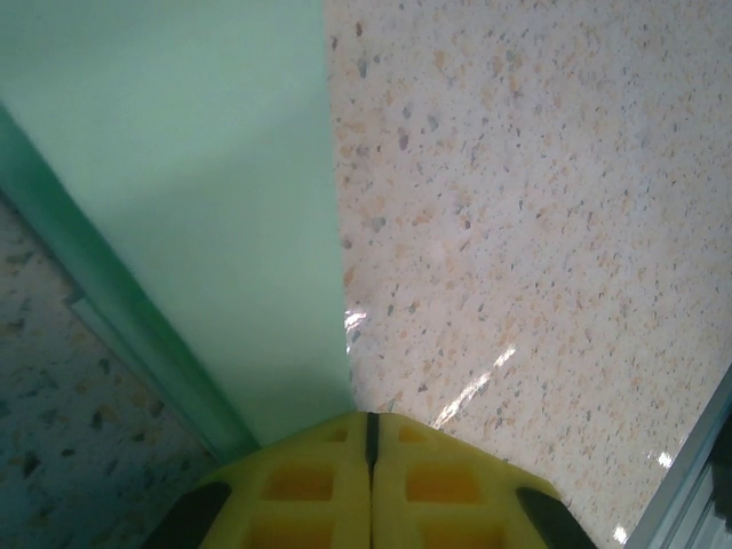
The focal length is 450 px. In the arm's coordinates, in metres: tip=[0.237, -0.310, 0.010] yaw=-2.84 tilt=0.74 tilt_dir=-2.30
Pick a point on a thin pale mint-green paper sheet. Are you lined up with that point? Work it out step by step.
Thin pale mint-green paper sheet: pixel (176, 117)
Where the gripper would land if it went straight down: (363, 432)
Offset right in the picture ≈ -0.036 m
Offset up in the picture ≈ 0.060 m
Picture right, in the arm's axes = (cos(yaw), sin(yaw)) = (cos(-2.84), sin(-2.84)) = (-0.955, -0.297)
Picture up, in the arm's axes = (-sin(yaw), cos(yaw)) = (0.297, -0.955)
Move = offset right · picture right + offset up · picture up = -0.036 · (-0.955, -0.297) + 0.060 · (0.297, -0.955) = (0.052, -0.047) m
New position = tip + move = (0.237, -0.310) + (0.052, -0.047) = (0.289, -0.357) m
Length of the move = √(0.052² + (-0.047)²) = 0.070 m
Lined up (within 0.02 m)? 0.070 ≥ 0.02, so no
